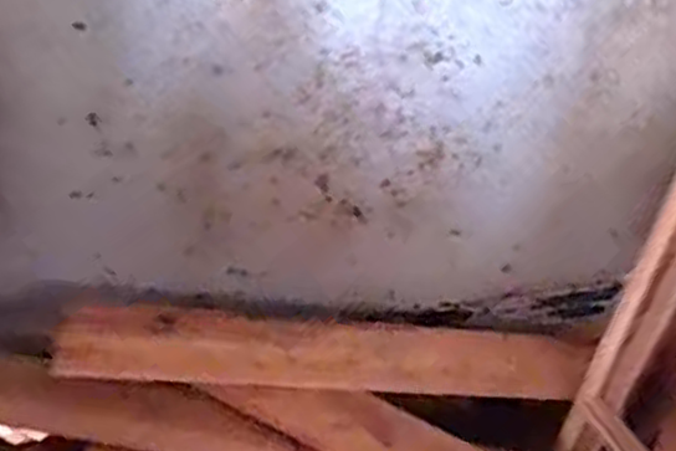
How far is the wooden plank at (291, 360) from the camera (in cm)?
64.3
